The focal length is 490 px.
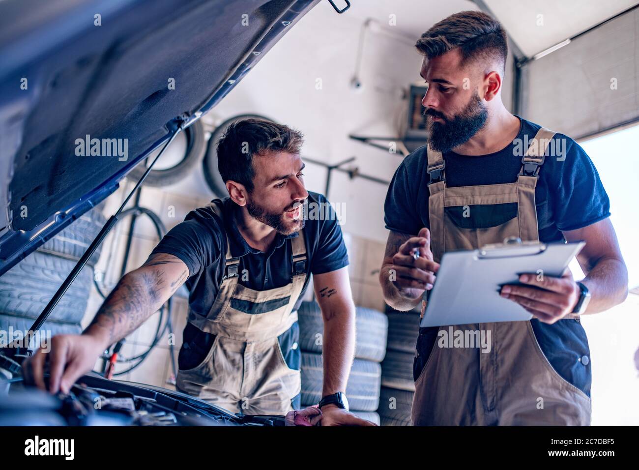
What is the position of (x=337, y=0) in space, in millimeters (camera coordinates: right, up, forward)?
(99, 1293, 2709)

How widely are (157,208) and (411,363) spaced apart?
1678 millimetres

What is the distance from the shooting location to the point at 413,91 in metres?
3.29

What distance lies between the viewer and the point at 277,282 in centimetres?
125

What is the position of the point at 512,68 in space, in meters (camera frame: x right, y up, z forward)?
(0.72, 0.62, 1.84)

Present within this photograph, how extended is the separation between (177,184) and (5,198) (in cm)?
210

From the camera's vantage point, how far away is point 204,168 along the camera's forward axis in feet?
9.25

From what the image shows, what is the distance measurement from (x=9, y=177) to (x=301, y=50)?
9.34 feet

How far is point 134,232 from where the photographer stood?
269cm

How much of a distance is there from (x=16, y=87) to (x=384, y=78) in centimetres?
328

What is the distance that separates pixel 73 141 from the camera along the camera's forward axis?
862 millimetres

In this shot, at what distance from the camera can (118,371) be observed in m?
2.51

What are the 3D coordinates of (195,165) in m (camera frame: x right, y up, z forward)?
(-0.71, 0.40, 2.82)

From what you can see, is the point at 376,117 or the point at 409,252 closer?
the point at 409,252

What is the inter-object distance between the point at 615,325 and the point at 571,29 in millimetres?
978

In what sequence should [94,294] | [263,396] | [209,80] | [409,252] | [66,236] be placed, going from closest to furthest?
1. [409,252]
2. [209,80]
3. [263,396]
4. [66,236]
5. [94,294]

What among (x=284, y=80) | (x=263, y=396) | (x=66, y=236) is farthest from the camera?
(x=284, y=80)

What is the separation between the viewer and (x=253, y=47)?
0.96 m

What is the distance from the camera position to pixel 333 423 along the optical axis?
0.87 meters

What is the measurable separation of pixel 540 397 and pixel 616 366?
628mm

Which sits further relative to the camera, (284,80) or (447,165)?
(284,80)

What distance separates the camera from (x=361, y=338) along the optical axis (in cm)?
267

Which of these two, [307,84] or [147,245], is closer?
[147,245]
